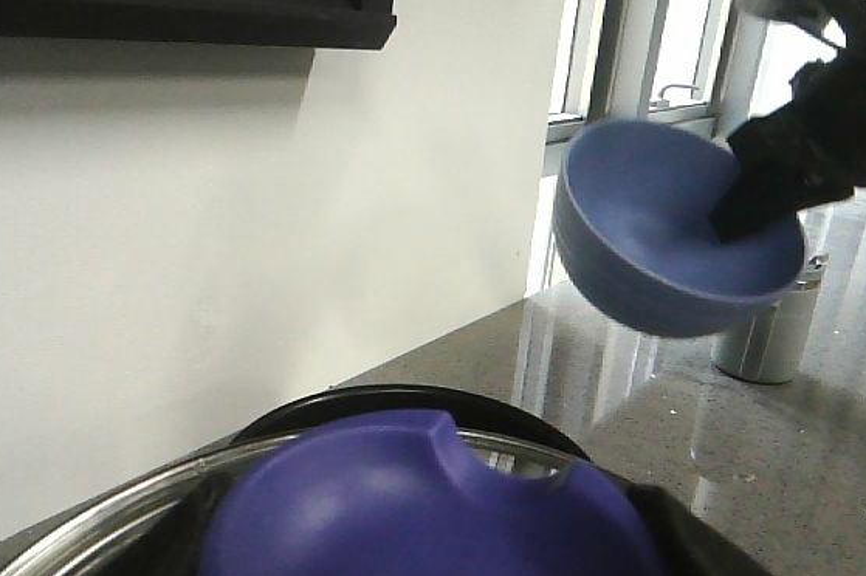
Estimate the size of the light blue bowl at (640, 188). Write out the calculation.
True size ≈ 14.0 cm
Edges: (571, 142), (753, 315)
Size in the image = sqrt((753 - 571)^2 + (315 - 142)^2) = 251 px
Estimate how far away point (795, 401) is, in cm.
75.0
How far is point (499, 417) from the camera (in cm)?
38.3
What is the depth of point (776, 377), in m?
0.77
